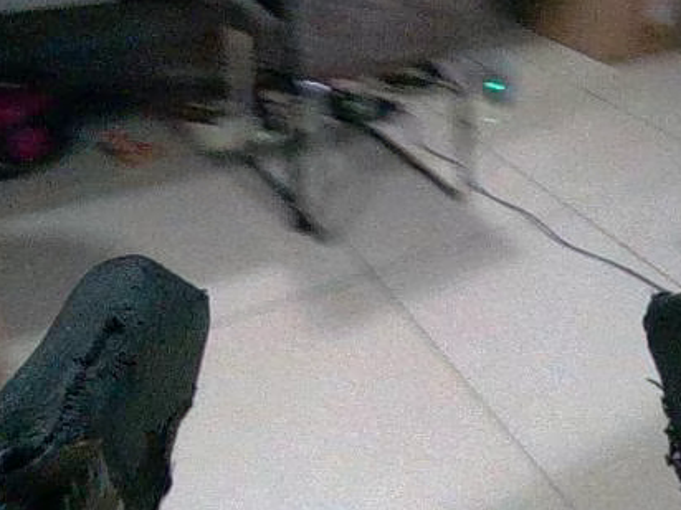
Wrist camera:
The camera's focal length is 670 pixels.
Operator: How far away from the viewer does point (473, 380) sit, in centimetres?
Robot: 111.4 centimetres.
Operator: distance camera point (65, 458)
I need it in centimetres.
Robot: 6.2 centimetres.
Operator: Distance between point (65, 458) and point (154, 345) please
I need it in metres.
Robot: 0.021 metres.
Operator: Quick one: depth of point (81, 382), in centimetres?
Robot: 6.8 centimetres.
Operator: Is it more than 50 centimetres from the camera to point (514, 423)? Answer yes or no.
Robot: Yes.
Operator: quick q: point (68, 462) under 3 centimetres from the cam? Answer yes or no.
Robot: No.
